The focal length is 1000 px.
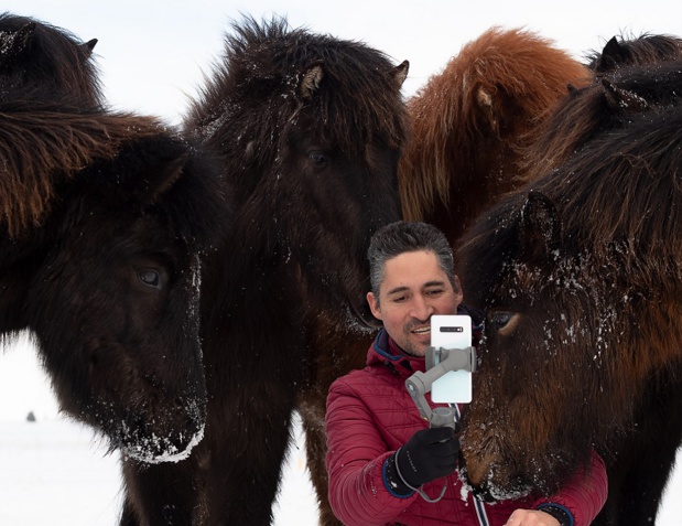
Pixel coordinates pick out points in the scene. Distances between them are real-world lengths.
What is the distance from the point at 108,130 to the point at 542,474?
2142 mm

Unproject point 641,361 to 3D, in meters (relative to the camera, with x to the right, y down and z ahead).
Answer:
(1.08, 0.35, 3.59)

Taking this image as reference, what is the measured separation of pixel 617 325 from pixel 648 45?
2926 millimetres

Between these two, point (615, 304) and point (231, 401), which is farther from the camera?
point (231, 401)

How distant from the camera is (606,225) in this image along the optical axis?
3424mm

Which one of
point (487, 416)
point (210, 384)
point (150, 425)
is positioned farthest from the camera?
point (210, 384)

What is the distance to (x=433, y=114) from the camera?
20.1 ft

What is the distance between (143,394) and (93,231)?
68 cm

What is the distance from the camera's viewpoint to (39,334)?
4.16 metres

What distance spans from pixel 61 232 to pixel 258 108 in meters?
1.51

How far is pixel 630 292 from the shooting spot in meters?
3.45

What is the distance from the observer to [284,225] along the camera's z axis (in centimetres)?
503

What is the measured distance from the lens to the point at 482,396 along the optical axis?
3387 mm

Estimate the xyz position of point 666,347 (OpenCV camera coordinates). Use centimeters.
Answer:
(116, 30, 358)

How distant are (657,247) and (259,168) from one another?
2.29 m

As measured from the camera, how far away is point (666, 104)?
4.25 m

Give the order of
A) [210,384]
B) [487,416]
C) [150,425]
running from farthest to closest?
[210,384]
[150,425]
[487,416]

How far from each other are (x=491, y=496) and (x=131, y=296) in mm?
1650

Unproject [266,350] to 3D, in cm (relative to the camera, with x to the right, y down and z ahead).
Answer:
(-39, 45, 519)

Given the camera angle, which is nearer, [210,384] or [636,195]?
[636,195]

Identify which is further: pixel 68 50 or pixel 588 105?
pixel 68 50

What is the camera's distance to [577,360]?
3.40m

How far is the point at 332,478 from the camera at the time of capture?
328 cm
